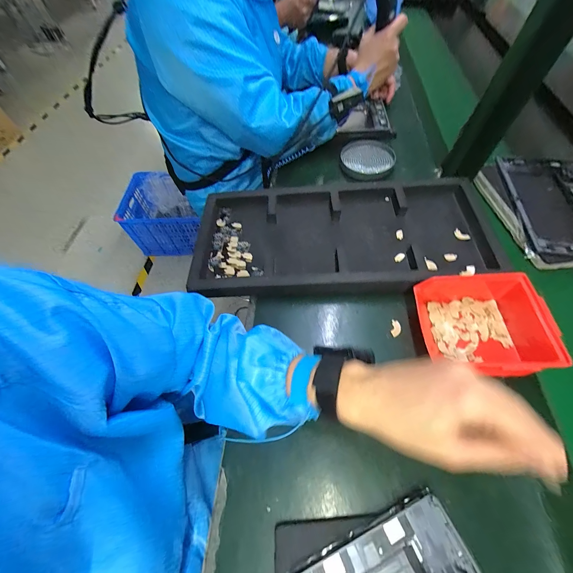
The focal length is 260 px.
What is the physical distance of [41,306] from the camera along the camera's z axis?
17.5 cm

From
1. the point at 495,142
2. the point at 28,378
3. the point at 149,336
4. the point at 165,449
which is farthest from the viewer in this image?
the point at 495,142

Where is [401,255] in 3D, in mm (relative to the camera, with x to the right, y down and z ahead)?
(188, -52, 431)

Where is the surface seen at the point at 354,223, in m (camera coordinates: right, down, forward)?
(0.121, -0.113, 0.469)

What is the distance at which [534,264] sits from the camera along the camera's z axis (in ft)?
1.39

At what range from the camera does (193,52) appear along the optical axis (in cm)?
47.6

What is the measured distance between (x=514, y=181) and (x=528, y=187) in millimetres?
26

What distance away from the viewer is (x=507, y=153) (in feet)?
1.75

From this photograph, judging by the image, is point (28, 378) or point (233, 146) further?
point (233, 146)

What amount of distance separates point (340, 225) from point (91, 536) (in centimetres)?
46.6

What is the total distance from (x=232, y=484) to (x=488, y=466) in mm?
256

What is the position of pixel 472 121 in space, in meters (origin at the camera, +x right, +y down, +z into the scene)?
(0.300, -0.267, 0.424)

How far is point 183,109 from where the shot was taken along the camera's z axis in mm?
585

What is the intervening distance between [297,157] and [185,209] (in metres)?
0.98

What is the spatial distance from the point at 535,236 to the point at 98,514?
2.153ft

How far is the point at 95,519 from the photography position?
0.20 metres

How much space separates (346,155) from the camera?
58.4 cm

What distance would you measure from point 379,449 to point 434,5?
1548 millimetres

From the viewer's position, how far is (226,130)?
1.983 feet

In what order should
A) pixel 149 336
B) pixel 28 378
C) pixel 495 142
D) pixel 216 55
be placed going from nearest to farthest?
pixel 28 378
pixel 149 336
pixel 495 142
pixel 216 55

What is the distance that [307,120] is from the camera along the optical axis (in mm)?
531

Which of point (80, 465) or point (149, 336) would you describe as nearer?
point (80, 465)

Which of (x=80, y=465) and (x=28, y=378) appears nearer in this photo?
(x=28, y=378)
